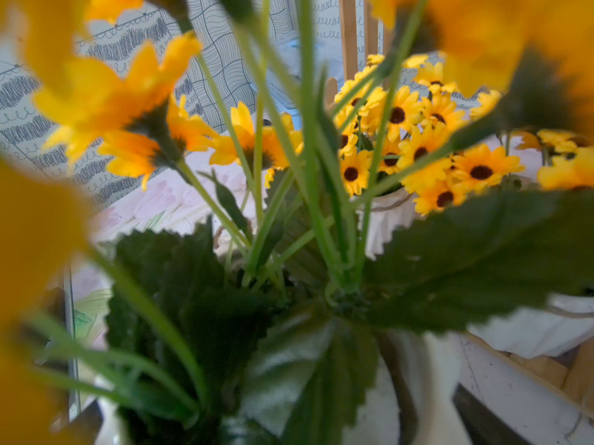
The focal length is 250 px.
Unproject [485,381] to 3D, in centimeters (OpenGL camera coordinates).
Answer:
(15.7, -12.4, -22.4)

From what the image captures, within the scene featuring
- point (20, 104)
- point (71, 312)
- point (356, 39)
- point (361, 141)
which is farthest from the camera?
point (20, 104)

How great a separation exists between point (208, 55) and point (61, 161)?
1.263 feet

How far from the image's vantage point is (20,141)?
1.382 ft

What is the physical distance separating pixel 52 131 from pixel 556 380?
2.507 ft

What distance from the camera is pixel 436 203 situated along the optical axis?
177mm

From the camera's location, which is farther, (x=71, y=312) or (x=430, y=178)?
(x=71, y=312)

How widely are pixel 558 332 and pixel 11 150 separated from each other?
0.766 m

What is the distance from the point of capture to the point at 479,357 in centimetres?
23.5

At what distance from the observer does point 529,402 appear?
0.211 meters

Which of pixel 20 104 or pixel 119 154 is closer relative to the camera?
pixel 119 154

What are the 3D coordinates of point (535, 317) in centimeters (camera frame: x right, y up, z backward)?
(15.5, -5.8, -17.6)

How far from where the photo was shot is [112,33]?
0.442 meters

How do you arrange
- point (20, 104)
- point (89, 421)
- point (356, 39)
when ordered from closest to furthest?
point (89, 421) < point (356, 39) < point (20, 104)

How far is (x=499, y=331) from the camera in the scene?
20.6 cm

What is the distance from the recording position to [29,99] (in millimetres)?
407

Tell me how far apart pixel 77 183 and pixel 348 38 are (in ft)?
1.953

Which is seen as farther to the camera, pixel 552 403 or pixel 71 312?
pixel 71 312

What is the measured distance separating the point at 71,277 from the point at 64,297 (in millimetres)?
39

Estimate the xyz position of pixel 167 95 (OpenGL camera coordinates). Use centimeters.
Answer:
(-4.1, 3.7, -7.5)

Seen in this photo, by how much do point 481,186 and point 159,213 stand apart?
0.491 meters

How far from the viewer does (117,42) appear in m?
0.452

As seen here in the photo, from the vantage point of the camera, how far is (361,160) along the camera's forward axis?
7.90 inches
